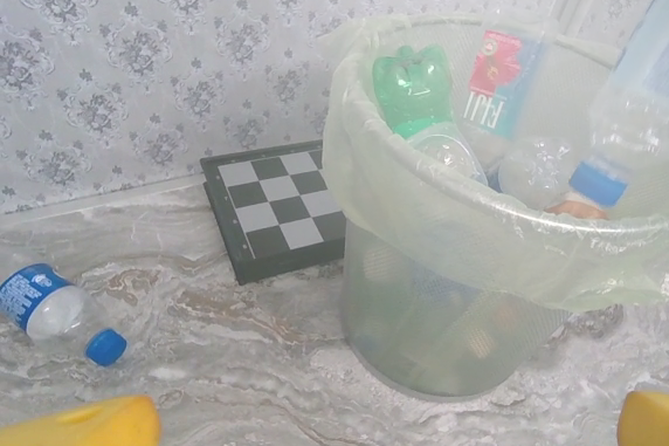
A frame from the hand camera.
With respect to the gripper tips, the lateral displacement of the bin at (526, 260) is 8.0 centimetres to the right.
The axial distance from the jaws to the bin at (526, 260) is 16.3 centimetres.
